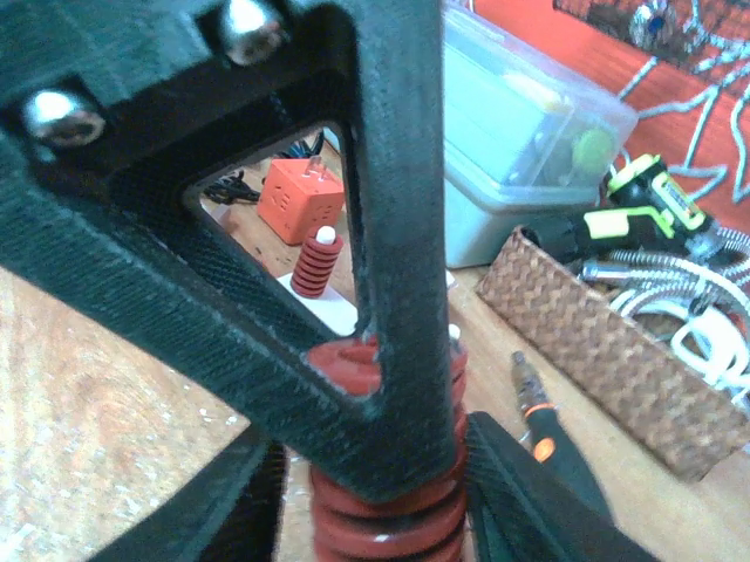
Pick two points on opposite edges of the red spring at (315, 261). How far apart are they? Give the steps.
Actual size ≈ 2.7 cm
Opposite edges: (300, 255), (332, 268)
Size in pixels = √((332 − 300)² + (268 − 255)²) = 35 px
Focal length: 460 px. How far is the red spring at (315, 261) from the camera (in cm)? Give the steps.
Depth = focal length × actual size / size in pixels = 460 × 2.7 / 35 = 35.5 cm
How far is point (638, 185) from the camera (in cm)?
48.5
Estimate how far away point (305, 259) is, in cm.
35.7
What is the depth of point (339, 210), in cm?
45.3
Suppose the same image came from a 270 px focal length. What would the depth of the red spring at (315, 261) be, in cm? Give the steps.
Depth = focal length × actual size / size in pixels = 270 × 2.7 / 35 = 20.8 cm
